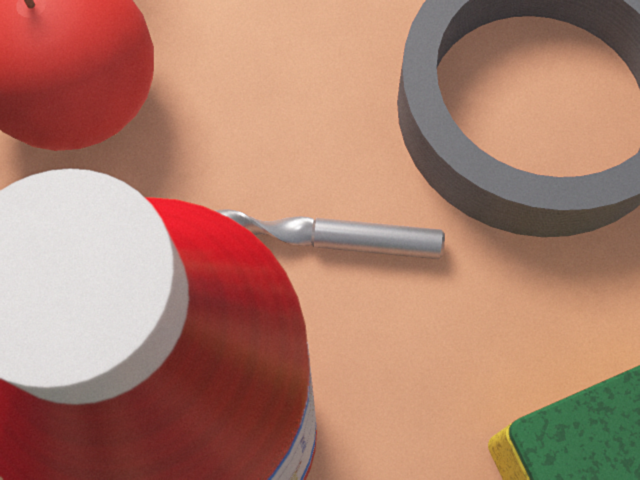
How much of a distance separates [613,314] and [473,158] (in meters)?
0.068

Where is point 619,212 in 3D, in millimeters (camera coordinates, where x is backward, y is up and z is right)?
(-273, 9, 97)

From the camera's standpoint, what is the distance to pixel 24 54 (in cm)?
24.7

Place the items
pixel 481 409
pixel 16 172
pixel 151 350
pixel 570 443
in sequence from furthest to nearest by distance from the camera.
pixel 16 172, pixel 481 409, pixel 570 443, pixel 151 350

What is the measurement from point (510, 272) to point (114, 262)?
0.620 feet

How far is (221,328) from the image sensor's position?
0.442ft

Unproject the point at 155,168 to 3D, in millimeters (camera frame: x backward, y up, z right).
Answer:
(-292, 25, -57)

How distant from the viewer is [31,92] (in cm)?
25.0

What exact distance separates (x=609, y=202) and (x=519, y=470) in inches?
3.44

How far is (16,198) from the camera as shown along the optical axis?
115 mm

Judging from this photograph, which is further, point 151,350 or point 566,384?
point 566,384

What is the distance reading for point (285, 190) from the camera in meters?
0.289

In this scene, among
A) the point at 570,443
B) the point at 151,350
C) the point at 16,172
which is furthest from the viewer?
the point at 16,172

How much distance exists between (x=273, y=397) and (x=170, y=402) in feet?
0.075

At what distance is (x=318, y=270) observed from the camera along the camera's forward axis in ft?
0.914

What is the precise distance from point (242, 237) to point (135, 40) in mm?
128

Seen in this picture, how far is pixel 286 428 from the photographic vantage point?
5.93 inches

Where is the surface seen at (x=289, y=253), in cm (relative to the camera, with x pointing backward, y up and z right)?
(-28.1, -0.4, -1.0)

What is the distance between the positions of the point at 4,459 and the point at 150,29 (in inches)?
8.00

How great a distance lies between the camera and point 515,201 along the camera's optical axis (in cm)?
26.0

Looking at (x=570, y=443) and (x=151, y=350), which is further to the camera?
(x=570, y=443)

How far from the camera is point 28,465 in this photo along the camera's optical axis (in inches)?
5.49
